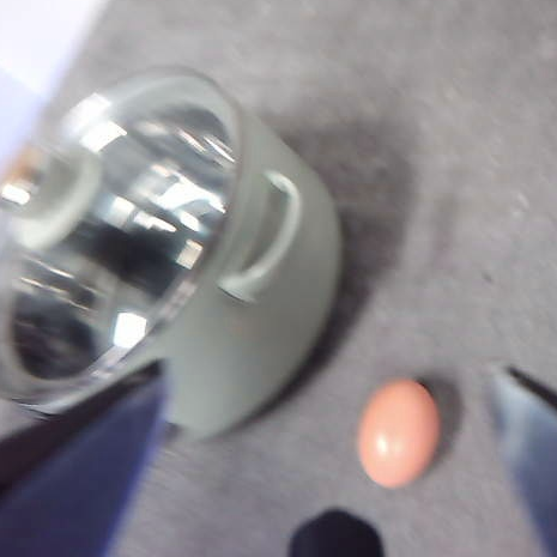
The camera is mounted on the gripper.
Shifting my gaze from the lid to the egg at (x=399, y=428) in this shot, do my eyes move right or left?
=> right
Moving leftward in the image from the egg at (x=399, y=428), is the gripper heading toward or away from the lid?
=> toward
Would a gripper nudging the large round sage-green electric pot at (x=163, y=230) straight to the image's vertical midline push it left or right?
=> right
